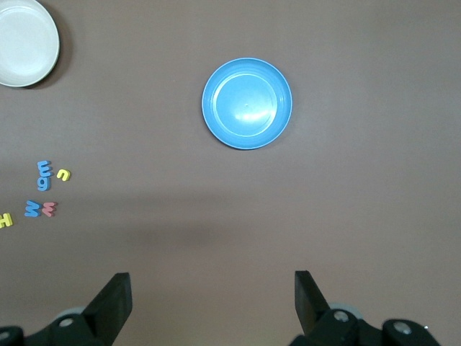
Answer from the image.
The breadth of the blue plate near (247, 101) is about 7.7 in.
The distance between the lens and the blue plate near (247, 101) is 24.6 in.
